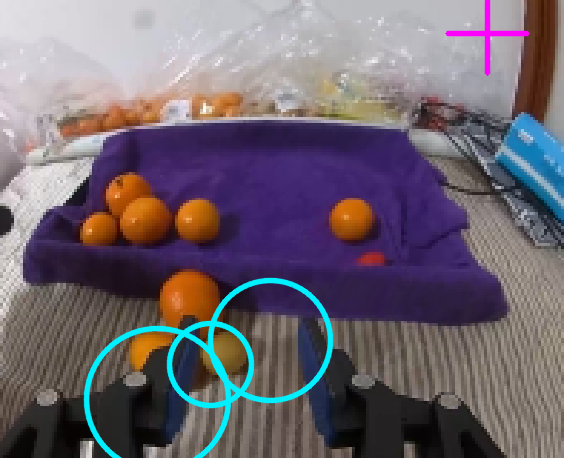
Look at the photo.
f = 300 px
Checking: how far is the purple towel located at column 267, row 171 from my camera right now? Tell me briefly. Looks like 0.300 m.
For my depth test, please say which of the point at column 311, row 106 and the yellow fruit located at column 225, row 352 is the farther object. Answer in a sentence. The point at column 311, row 106 sits farther back.
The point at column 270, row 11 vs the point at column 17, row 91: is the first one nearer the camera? No.
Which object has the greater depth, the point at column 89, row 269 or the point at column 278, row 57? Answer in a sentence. That's the point at column 278, row 57.
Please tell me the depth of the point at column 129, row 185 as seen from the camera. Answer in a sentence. I'd say 0.232 m.
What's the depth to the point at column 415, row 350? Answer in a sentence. It's roughly 0.162 m from the lens.
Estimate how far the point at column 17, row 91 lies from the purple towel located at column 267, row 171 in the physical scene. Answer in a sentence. I'd say 0.370 m.
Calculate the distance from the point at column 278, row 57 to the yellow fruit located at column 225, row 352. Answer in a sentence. I get 0.386 m.
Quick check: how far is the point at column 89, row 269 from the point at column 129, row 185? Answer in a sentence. I'd say 0.084 m.
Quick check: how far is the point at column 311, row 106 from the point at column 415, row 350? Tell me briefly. Just about 0.291 m.
